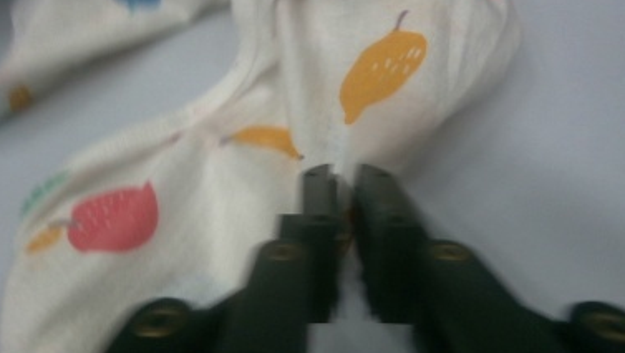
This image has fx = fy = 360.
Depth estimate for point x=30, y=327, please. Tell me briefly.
9.6 centimeters.

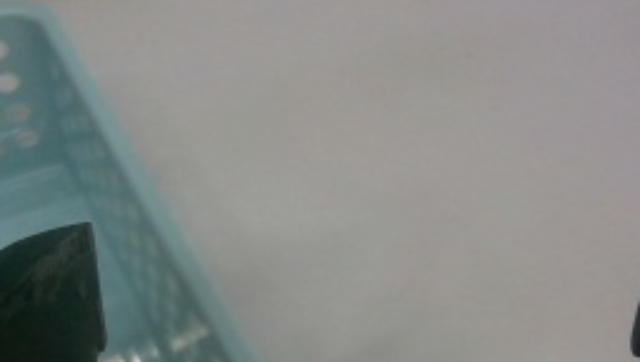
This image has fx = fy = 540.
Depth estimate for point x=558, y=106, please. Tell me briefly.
36.4 centimeters.

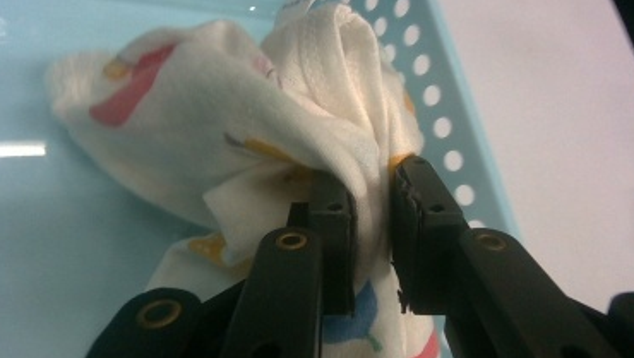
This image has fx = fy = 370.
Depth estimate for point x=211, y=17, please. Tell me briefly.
19.7 centimeters.

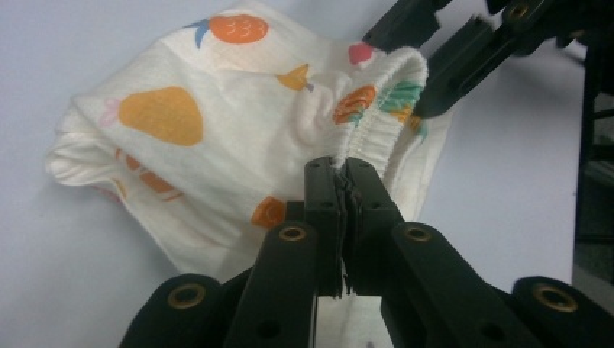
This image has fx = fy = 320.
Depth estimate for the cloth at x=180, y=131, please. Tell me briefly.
9.8 centimeters.

